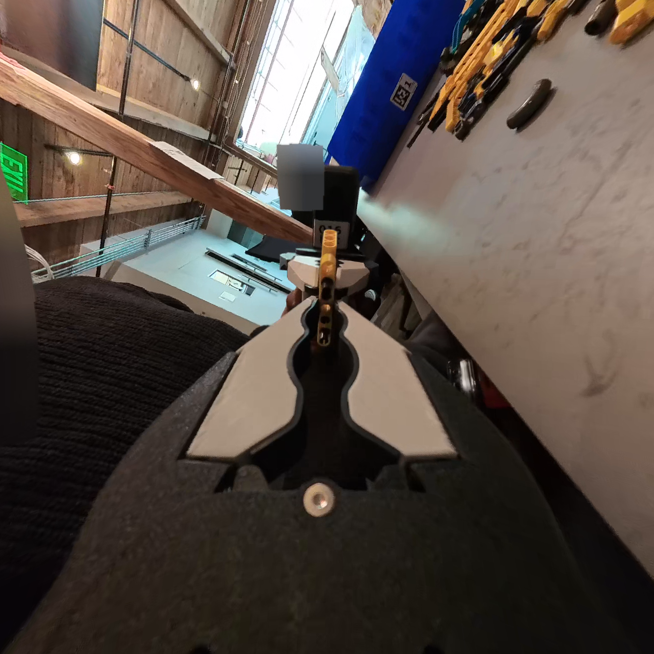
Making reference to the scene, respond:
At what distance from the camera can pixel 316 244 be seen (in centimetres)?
30.7

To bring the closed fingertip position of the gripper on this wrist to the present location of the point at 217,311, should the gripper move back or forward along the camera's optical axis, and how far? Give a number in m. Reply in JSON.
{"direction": "forward", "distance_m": 3.924}

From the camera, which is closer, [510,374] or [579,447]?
[579,447]

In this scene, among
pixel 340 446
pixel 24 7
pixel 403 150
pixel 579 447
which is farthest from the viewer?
pixel 24 7

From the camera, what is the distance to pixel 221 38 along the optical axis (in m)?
4.316

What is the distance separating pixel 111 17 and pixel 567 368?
4514 millimetres

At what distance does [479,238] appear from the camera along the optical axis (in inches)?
5.51

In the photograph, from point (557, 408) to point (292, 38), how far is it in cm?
720.3

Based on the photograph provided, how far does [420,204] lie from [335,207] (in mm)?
86

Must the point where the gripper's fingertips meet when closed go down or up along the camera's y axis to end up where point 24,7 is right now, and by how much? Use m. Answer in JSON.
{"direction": "up", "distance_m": 1.736}

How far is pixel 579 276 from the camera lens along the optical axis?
0.085 m

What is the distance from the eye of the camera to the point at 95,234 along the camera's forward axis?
147.41 inches

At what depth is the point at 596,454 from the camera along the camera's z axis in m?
0.063

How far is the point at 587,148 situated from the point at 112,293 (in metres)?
0.374

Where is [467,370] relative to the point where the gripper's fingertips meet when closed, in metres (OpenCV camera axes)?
(0.057, 0.032, -0.041)

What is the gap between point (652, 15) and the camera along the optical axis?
0.099m

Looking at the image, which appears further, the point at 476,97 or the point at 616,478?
the point at 476,97

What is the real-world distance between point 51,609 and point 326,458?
0.491 feet

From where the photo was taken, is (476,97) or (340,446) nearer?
(340,446)

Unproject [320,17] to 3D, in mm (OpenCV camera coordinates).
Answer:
(-110, -5408, 4790)

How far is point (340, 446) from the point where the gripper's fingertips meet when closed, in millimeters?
101

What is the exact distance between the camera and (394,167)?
0.412 m

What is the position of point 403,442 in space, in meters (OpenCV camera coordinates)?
(0.019, 0.028, 0.067)

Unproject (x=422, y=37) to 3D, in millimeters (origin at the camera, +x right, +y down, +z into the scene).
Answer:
(146, -439, 417)

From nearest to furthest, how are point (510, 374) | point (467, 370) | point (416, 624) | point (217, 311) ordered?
point (416, 624), point (510, 374), point (467, 370), point (217, 311)

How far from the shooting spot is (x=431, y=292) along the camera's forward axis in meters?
0.160
